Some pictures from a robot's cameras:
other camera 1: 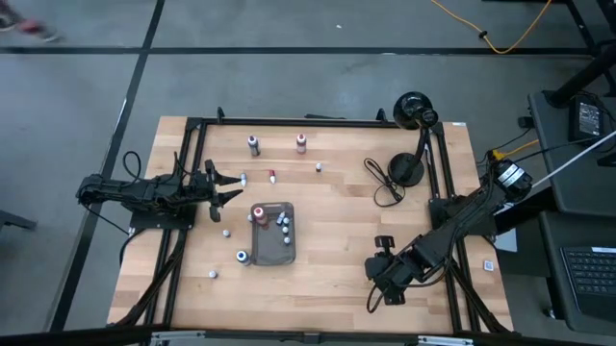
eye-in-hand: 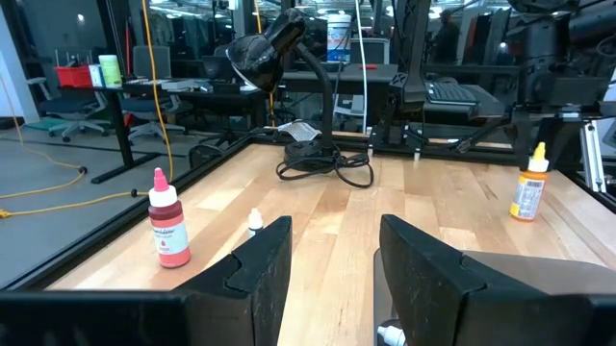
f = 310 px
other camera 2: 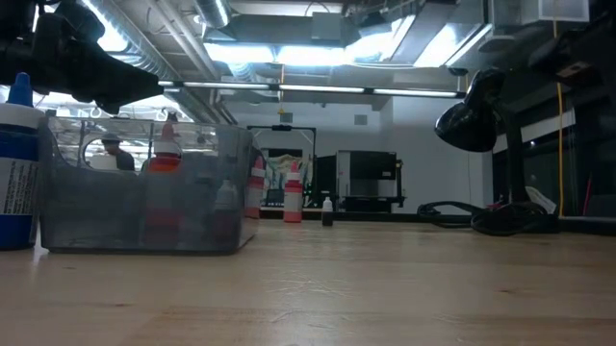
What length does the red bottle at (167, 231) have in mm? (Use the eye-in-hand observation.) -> 118 mm.
